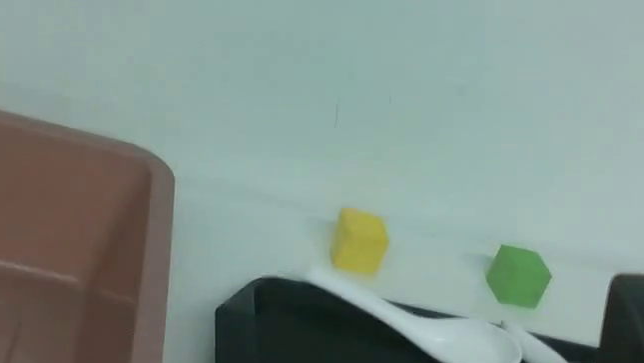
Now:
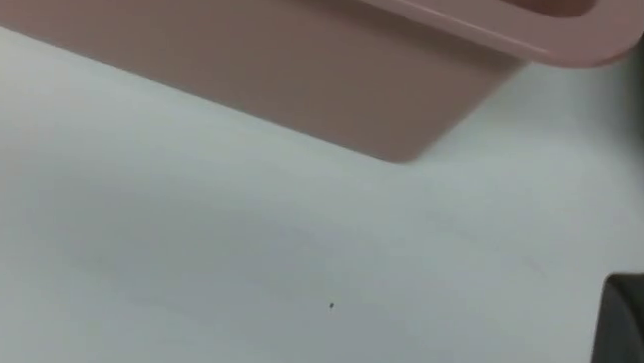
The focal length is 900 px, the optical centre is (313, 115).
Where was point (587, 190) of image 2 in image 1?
out of view
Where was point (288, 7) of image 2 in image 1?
out of view
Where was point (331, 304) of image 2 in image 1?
out of view
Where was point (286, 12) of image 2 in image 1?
out of view
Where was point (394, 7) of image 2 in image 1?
out of view
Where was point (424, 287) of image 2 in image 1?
out of view
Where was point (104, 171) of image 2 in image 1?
out of view
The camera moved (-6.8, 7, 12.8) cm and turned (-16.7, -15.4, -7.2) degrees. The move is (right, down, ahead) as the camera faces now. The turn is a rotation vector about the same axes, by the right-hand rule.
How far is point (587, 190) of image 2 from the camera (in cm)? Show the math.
Match in image 1: out of view, so can't triangulate
Depth by eye ~ 32.2 cm
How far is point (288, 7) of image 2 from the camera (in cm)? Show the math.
Match in image 1: out of view, so can't triangulate
Depth by eye ~ 24.1 cm
